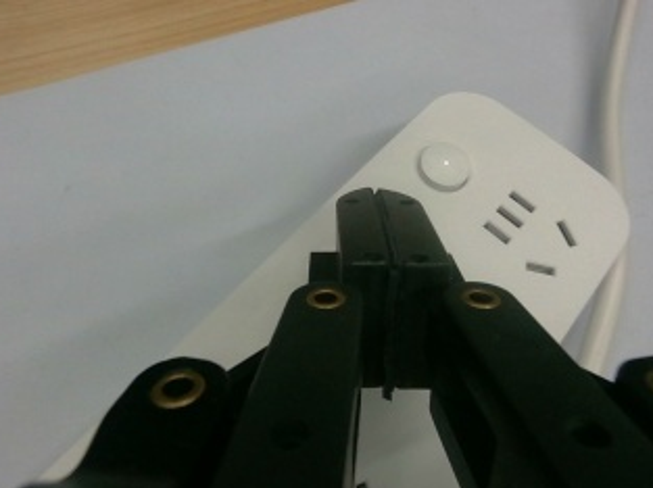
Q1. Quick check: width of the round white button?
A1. 0.6 inches.

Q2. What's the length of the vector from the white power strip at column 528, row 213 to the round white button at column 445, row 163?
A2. 1.1 inches.

